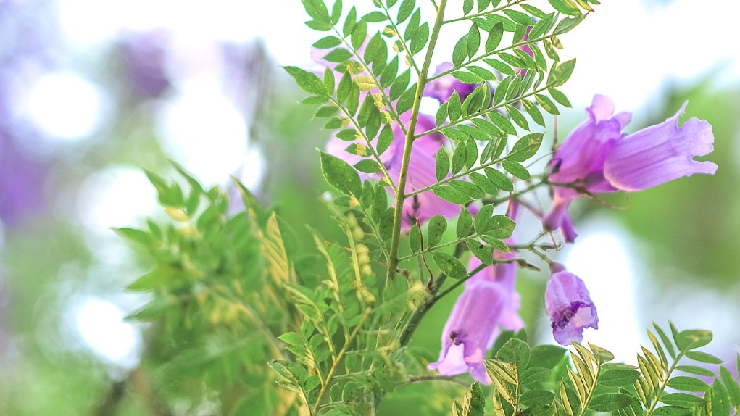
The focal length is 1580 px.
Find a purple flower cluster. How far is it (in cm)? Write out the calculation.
Pixel: (569, 181)
Edge pixels: (441, 373), (683, 106)
Apparent size = √((683 - 441)² + (373 - 106)²) = 360 px
Actual size ≈ 11.4 cm
Depth = focal length · actual size / apparent size = 1580 · 11.4 / 360 = 50.0 cm
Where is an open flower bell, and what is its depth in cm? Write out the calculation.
Pixel: (622, 158)
Edge pixels: (551, 181), (711, 128)
Apparent size = √((711 - 551)² + (181 - 128)²) = 169 px
Actual size ≈ 5.3 cm
Depth = focal length · actual size / apparent size = 1580 · 5.3 / 169 = 49.6 cm
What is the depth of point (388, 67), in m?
0.475
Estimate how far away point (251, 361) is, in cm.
56.2
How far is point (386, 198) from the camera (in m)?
0.470
